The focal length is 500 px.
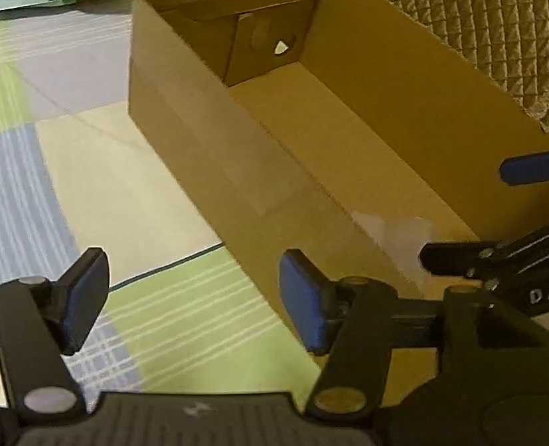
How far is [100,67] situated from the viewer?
0.45 meters

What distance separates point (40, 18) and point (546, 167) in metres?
0.51

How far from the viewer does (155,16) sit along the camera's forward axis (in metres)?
0.31

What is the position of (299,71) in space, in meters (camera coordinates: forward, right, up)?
(0.517, 0.029, 0.162)

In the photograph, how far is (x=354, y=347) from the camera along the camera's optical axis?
0.08 m

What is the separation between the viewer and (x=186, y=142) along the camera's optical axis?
34.8 centimetres

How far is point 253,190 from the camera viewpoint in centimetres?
30.5

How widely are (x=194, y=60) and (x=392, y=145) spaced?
25.1 cm

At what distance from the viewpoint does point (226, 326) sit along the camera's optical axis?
0.34 meters

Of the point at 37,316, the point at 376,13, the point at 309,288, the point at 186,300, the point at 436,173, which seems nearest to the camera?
the point at 37,316

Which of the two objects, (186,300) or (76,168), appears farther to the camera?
(76,168)

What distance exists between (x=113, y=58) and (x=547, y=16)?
0.64m

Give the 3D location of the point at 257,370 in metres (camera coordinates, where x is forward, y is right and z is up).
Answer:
(0.325, -0.009, -0.100)

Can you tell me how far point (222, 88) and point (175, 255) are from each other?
13.4 centimetres

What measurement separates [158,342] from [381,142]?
11.57 inches

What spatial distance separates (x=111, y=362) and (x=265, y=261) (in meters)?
0.12

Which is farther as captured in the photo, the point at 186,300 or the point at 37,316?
the point at 186,300

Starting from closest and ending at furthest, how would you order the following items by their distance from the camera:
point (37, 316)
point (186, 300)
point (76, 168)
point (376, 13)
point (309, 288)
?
1. point (37, 316)
2. point (309, 288)
3. point (186, 300)
4. point (76, 168)
5. point (376, 13)

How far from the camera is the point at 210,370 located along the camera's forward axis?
31.5 cm

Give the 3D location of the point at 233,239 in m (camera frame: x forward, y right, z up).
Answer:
(0.356, -0.029, -0.012)

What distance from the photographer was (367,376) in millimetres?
73

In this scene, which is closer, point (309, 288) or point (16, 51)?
point (309, 288)

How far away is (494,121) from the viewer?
0.38 meters
